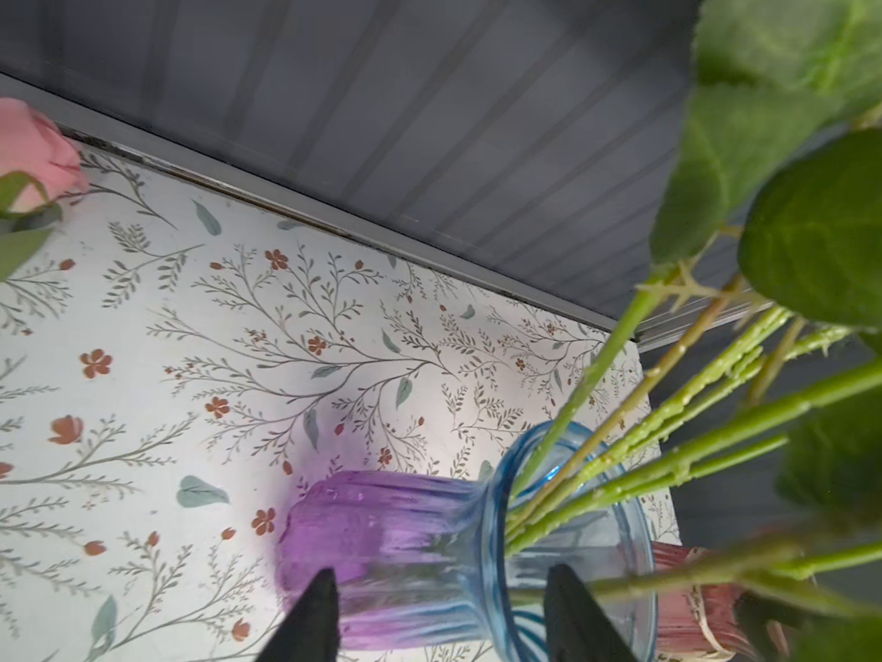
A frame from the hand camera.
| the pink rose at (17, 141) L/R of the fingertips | left |
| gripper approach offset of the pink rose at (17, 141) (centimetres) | 21 |
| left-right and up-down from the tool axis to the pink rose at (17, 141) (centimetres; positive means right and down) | -23, -7 |
